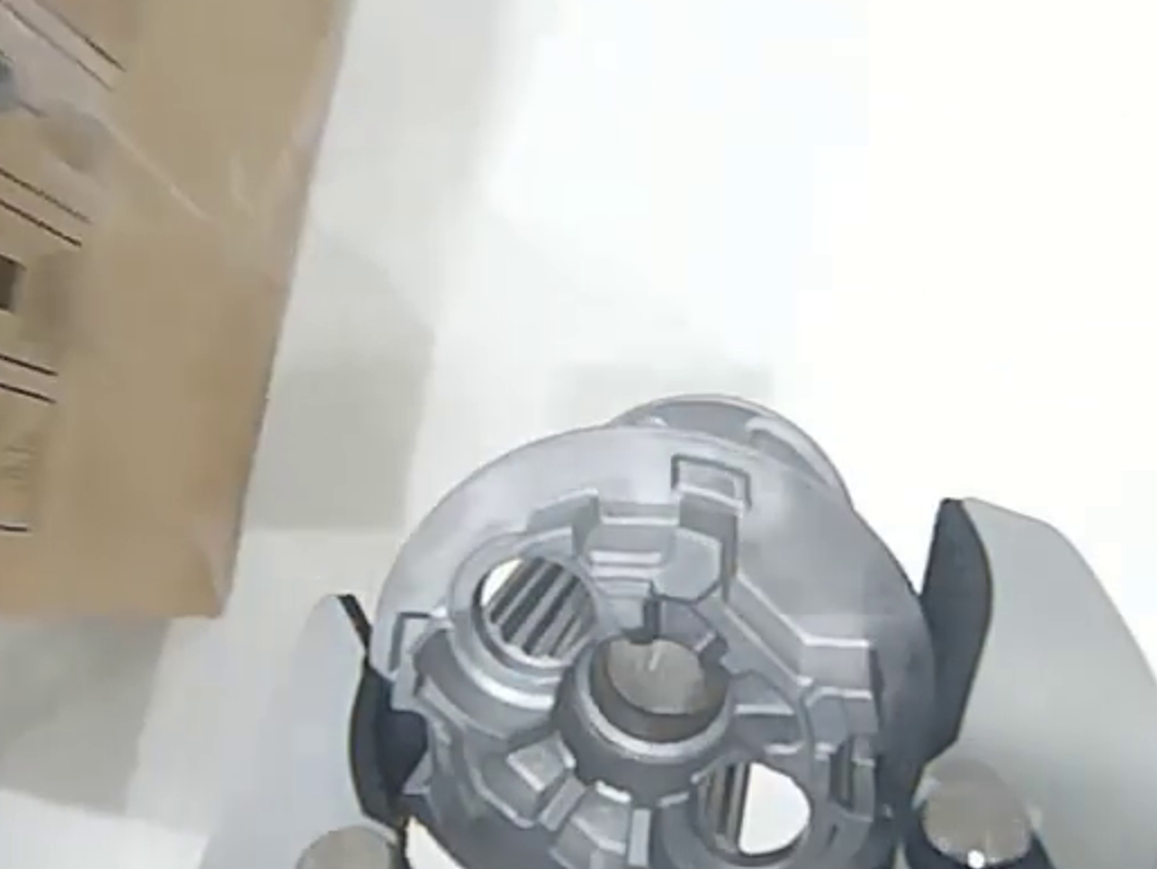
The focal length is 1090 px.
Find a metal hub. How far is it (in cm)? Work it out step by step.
Location: (649, 629)
Edges: (422, 764), (917, 603)
Apparent span = √((917 - 422)² + (764 - 603)²) = 521 px
Actual span ≈ 5.4 cm
Depth = focal length · actual span / apparent span = 1090 · 5.4 / 521 = 11.3 cm
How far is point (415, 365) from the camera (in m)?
0.365
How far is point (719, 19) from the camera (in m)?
0.355
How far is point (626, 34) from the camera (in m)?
0.358
